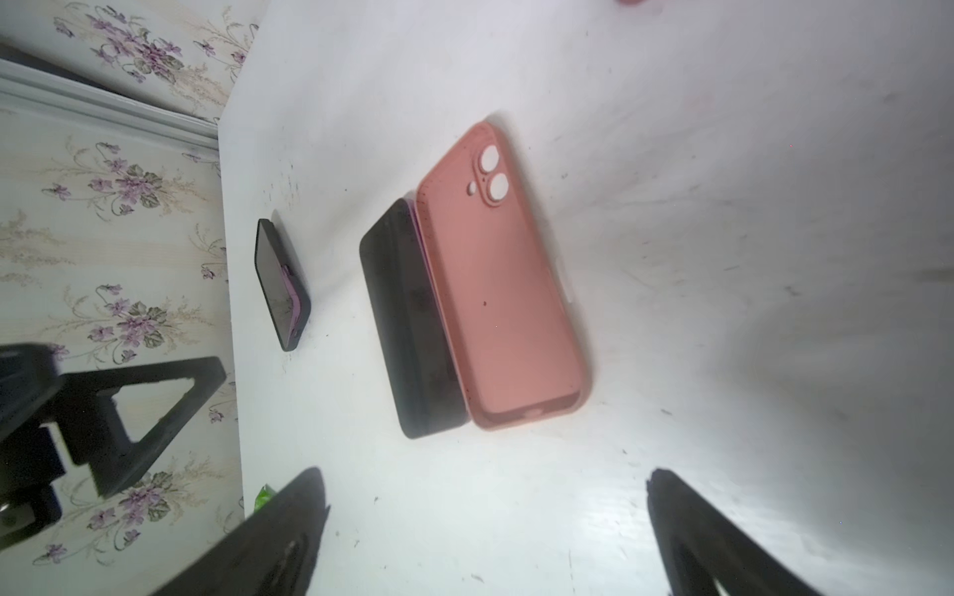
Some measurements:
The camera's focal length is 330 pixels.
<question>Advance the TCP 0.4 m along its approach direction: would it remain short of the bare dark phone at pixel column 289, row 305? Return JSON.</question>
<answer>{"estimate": false}</answer>
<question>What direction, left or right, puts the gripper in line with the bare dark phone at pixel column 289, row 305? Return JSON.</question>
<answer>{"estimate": "left"}</answer>
